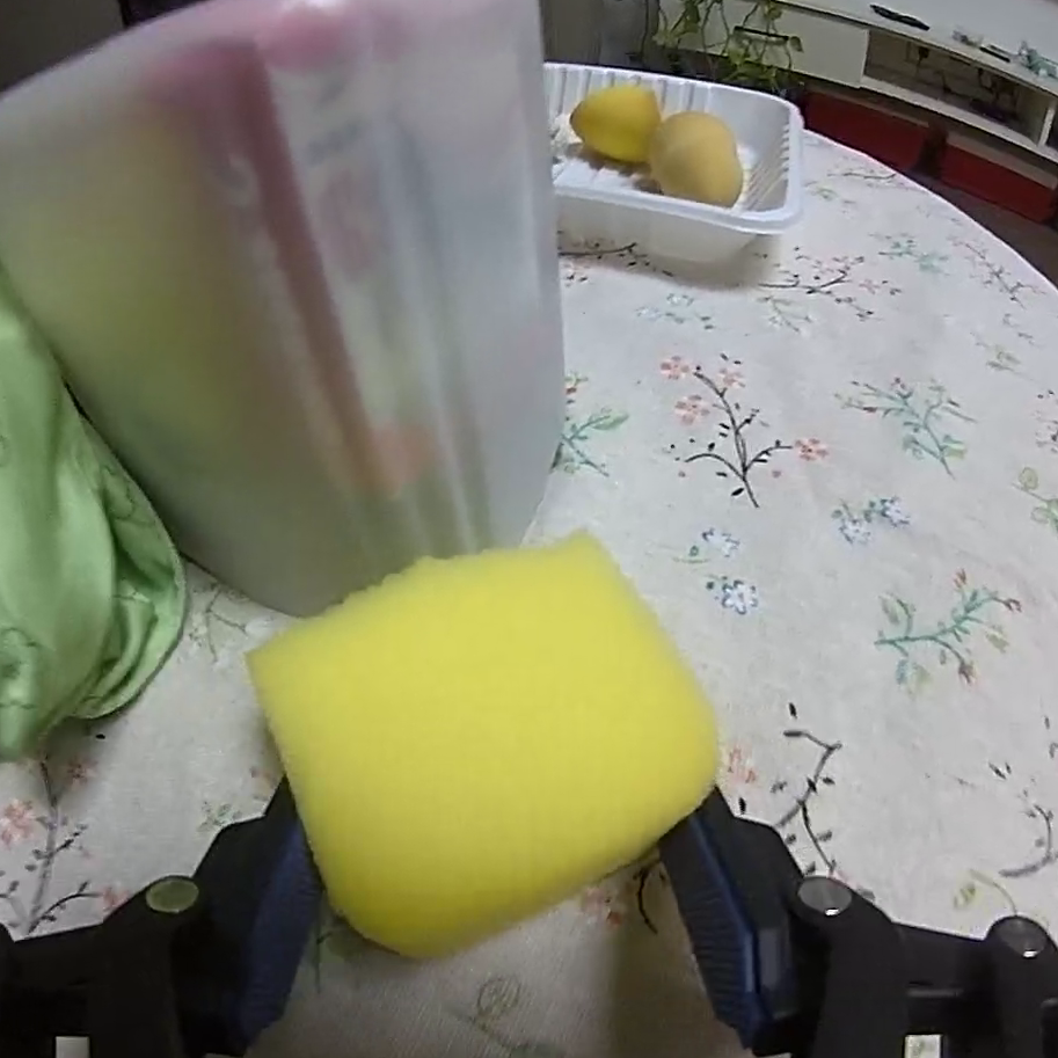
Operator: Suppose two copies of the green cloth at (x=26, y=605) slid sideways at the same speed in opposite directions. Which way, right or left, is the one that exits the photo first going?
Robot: left
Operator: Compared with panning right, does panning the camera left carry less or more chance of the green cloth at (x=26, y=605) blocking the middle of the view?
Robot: more
